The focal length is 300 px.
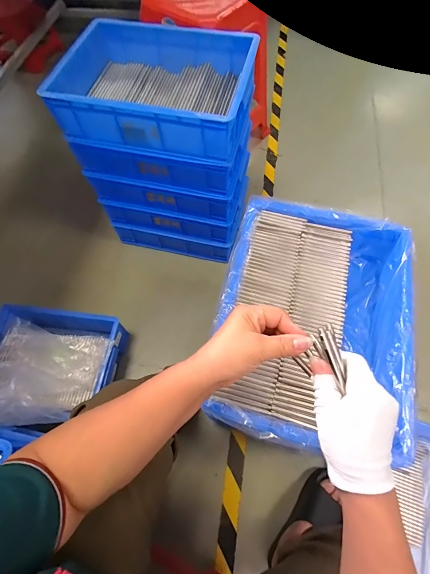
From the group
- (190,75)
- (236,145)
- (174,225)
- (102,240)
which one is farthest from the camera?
(102,240)

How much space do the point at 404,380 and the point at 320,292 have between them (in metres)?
0.184

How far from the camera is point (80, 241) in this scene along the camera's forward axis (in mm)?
1201

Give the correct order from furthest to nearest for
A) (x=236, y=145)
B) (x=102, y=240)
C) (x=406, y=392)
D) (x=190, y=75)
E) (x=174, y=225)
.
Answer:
(x=102, y=240)
(x=174, y=225)
(x=190, y=75)
(x=236, y=145)
(x=406, y=392)

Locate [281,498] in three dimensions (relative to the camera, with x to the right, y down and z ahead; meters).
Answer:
(0.161, 0.510, 0.726)

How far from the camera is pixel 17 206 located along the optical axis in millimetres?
1092

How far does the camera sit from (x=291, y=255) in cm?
56.3

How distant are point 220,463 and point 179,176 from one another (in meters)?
0.724

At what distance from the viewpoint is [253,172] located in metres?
1.188

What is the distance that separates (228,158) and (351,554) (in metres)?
0.645

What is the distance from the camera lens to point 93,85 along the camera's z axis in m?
0.722

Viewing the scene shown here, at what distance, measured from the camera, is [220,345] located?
315mm

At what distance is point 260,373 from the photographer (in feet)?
1.535

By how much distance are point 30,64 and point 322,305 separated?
1735 millimetres

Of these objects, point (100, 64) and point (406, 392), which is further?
point (100, 64)

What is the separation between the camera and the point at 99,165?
744 millimetres

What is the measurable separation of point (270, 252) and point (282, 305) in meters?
0.102

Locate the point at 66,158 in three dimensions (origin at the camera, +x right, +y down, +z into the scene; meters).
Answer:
(-0.551, -0.476, 1.116)

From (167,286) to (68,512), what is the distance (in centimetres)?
76.6

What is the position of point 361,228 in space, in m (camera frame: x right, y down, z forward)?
(0.279, -0.112, 0.575)

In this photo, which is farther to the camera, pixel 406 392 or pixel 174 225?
pixel 174 225

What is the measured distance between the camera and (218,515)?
0.714 m

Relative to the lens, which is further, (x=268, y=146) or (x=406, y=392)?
(x=268, y=146)
